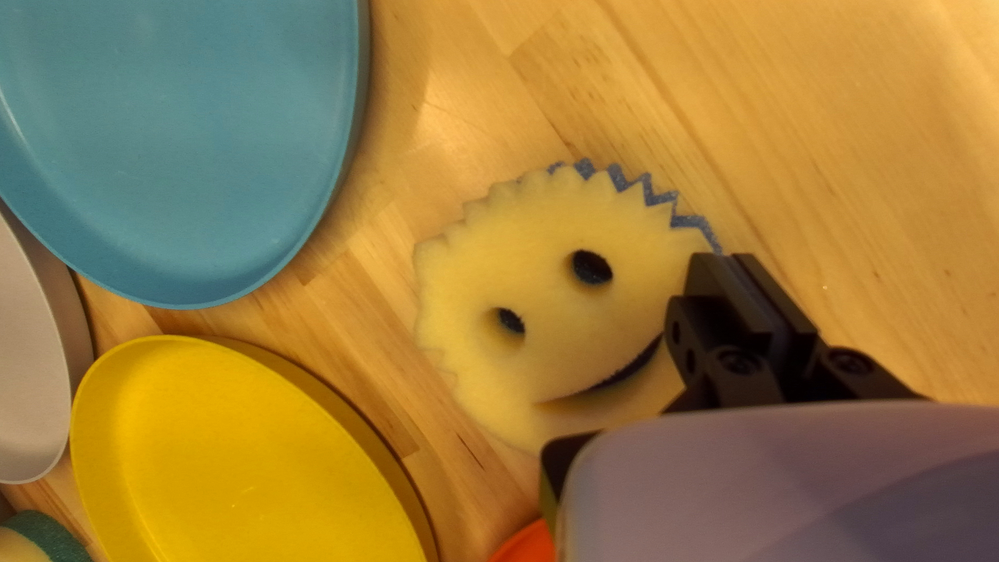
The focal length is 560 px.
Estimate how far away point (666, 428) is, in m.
0.077
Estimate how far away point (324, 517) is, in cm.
30.4
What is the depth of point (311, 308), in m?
0.265
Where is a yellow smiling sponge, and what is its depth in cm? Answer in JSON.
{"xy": [549, 276], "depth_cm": 17.1}
